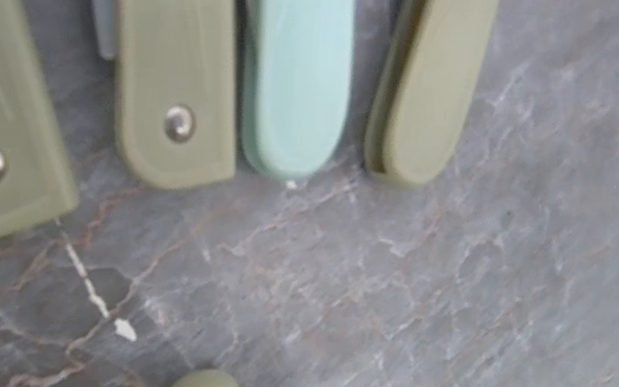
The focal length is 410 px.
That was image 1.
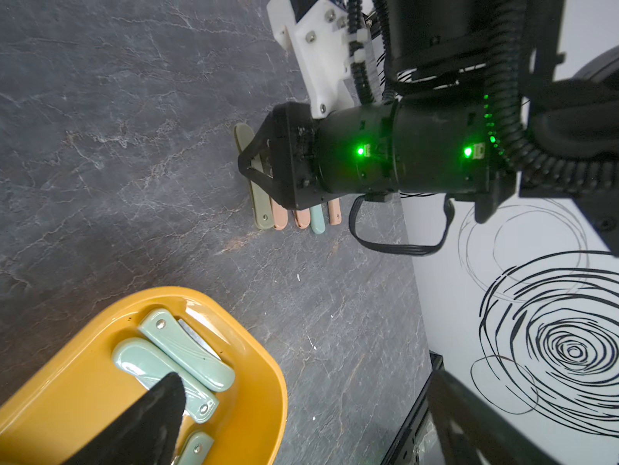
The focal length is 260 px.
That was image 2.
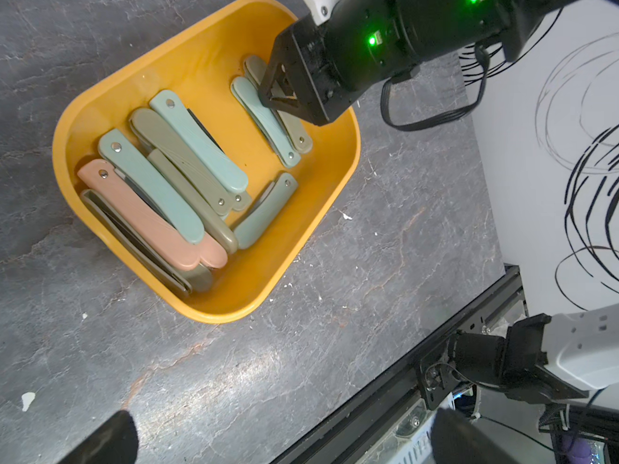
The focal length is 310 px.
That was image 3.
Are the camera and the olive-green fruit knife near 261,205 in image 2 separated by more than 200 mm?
yes
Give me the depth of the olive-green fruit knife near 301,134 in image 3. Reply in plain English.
About 331 mm.
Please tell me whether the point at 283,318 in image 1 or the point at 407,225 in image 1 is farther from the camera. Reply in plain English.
My answer is the point at 407,225 in image 1.
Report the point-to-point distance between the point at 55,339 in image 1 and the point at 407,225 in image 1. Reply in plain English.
roughly 94 mm
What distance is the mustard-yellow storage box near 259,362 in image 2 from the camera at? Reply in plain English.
The camera is 207 mm from the mustard-yellow storage box near 259,362 in image 2.
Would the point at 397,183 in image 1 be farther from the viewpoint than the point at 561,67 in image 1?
no
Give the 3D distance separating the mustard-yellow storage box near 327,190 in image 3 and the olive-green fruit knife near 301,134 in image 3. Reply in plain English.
The distance is about 73 mm.
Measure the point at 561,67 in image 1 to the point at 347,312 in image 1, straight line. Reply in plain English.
94 mm
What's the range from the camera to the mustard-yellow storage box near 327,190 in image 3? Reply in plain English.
The camera is 295 mm from the mustard-yellow storage box near 327,190 in image 3.
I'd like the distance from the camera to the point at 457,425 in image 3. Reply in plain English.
Maybe 85 mm.
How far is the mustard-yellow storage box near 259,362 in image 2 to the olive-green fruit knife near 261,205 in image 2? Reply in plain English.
Somewhere around 149 mm.
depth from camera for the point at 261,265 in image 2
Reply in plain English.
Estimated at 287 mm.
